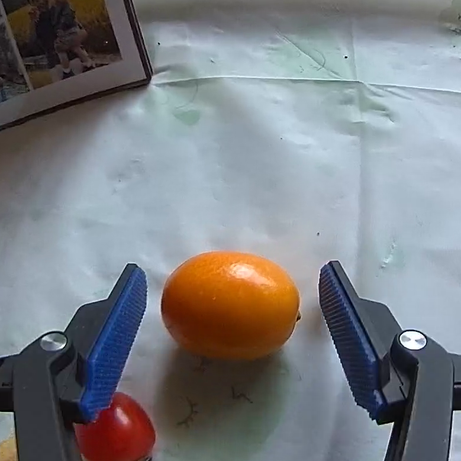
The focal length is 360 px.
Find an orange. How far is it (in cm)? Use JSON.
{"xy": [228, 305], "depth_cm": 9.9}
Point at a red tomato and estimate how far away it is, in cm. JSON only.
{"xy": [119, 438], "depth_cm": 8.6}
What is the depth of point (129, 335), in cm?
9.7
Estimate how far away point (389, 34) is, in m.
0.212
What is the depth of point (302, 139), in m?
0.171
